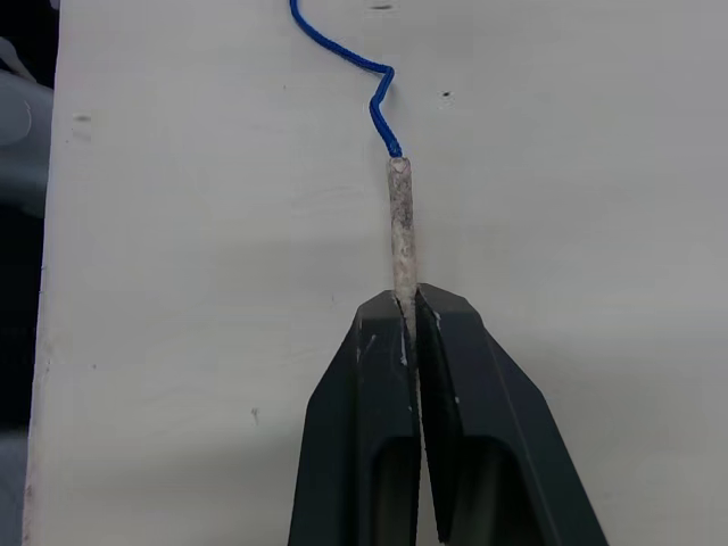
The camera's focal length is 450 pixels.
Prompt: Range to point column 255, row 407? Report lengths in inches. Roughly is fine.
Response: The camera sees point column 255, row 407 at a depth of 4 inches.

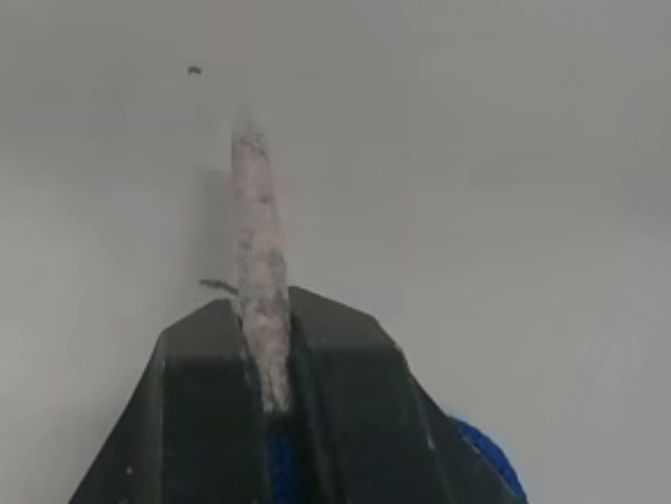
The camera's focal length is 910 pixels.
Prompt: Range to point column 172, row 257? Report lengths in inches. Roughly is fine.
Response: The camera sees point column 172, row 257 at a depth of 5 inches.

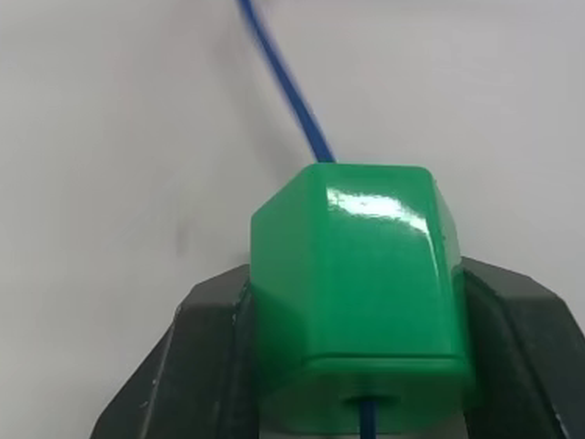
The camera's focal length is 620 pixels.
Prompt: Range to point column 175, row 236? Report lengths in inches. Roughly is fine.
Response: The camera sees point column 175, row 236 at a depth of 4 inches.

